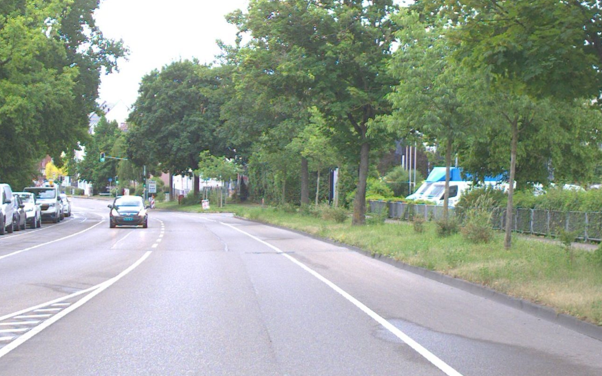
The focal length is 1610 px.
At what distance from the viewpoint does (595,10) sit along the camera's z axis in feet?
82.3

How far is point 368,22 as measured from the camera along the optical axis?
5574cm

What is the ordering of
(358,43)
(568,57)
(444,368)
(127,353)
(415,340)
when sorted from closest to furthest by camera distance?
1. (444,368)
2. (127,353)
3. (415,340)
4. (568,57)
5. (358,43)

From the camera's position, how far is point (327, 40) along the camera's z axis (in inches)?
2345

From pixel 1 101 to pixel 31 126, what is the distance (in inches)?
76.7

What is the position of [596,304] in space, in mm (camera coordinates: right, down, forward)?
(3503, 1374, 19165)

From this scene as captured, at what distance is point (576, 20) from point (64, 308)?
8.65m

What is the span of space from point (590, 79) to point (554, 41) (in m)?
1.38

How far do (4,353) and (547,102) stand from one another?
1333cm

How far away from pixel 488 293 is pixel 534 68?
3427 millimetres

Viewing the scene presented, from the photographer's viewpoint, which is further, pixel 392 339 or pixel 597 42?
pixel 597 42

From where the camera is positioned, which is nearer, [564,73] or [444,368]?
[444,368]

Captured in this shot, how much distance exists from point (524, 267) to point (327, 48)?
30.5m

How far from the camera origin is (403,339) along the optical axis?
16.9 m

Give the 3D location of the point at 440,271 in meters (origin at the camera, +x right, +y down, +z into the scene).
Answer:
(2.55, 1.52, 29.36)

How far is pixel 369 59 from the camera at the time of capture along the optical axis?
54697 mm

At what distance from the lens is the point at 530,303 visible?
21.2m

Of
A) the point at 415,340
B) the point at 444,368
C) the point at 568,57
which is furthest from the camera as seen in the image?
the point at 568,57

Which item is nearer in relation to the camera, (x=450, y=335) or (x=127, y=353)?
(x=127, y=353)

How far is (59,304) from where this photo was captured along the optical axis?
70.0 ft

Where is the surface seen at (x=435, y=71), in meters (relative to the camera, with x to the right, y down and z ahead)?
(3.33, -2.88, 40.02)

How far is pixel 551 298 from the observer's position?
68.1ft

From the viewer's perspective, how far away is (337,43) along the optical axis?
185 feet
